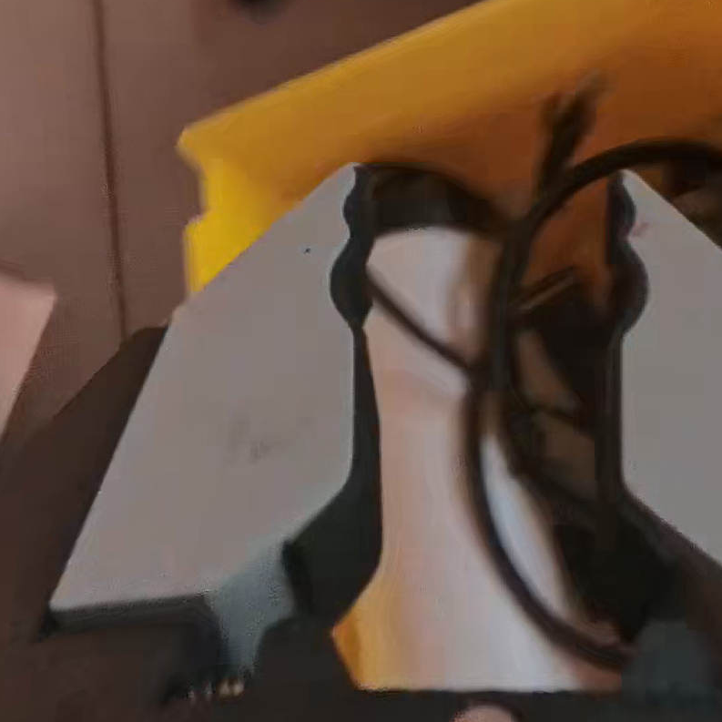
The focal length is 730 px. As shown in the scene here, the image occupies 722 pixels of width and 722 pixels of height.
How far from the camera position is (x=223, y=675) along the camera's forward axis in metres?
0.074

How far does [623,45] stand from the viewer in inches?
8.76

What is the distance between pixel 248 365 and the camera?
0.092 m

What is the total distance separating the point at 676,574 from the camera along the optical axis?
0.067m

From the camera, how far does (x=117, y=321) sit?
1.315ft

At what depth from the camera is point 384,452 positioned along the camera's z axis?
23.5cm

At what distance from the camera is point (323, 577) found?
77mm

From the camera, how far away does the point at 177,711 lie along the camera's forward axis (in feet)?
0.199
